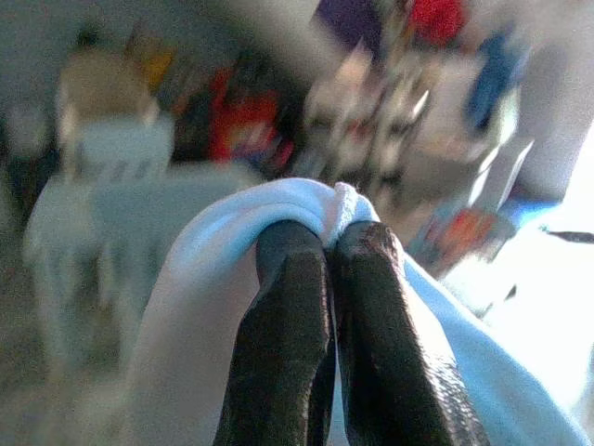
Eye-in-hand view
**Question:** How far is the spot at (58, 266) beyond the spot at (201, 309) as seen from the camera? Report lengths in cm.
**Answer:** 86.1 centimetres

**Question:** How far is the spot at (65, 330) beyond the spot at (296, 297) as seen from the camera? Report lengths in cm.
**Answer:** 94.1 centimetres

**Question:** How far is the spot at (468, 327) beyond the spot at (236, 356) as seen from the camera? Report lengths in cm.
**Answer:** 4.7 centimetres

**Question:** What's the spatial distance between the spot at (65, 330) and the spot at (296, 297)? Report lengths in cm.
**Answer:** 116.6 centimetres

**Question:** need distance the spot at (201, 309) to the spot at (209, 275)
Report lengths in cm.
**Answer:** 0.9 centimetres

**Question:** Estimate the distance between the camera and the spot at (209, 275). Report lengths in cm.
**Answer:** 9.9 centimetres

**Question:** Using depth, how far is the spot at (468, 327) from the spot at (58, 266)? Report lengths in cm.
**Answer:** 108.7 centimetres

